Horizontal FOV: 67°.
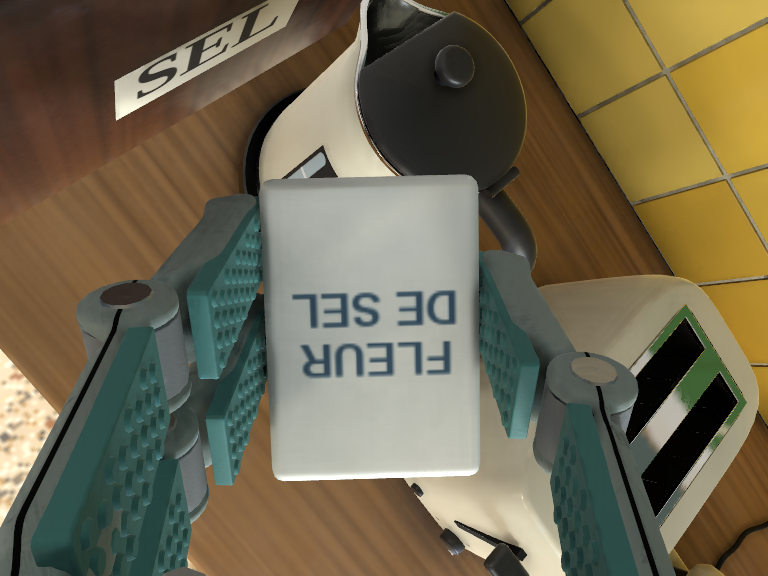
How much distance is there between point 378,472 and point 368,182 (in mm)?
66

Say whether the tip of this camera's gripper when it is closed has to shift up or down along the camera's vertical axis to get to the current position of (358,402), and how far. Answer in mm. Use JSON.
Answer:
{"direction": "down", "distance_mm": 20}

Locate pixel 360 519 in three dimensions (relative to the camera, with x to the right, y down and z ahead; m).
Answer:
(-0.022, 0.213, 0.537)

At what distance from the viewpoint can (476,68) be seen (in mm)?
363

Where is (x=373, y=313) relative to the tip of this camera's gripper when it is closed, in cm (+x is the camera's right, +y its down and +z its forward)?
(0.1, -0.1, -0.2)

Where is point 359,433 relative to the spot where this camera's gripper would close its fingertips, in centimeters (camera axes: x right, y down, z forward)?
(-0.2, 2.7, 0.1)

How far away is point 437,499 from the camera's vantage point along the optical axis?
496 millimetres

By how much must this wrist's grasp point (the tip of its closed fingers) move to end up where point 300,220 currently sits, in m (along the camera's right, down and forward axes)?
(-0.015, -0.021, -0.004)

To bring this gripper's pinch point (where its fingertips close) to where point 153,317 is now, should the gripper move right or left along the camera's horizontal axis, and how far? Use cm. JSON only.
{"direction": "left", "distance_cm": 3.1}

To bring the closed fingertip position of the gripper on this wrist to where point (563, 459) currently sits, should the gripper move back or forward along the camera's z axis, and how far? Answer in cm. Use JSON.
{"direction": "back", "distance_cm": 4.0}

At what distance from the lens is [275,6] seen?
0.16m

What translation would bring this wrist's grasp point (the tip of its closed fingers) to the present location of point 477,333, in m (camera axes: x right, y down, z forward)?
(0.024, 0.004, 0.000)

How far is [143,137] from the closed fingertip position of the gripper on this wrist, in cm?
11.0

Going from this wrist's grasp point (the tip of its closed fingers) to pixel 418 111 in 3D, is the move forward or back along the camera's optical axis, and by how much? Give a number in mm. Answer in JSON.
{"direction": "forward", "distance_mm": 210}

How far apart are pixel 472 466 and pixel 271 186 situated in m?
0.08

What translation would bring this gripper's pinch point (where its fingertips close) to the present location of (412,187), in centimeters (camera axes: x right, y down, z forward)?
(0.9, -2.9, -0.5)

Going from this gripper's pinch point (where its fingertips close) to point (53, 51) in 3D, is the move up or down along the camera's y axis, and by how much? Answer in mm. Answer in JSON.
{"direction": "up", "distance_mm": 50}

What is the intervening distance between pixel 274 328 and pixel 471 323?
0.04 meters

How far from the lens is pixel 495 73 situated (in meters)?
0.37

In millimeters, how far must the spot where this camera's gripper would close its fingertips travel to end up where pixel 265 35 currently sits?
100
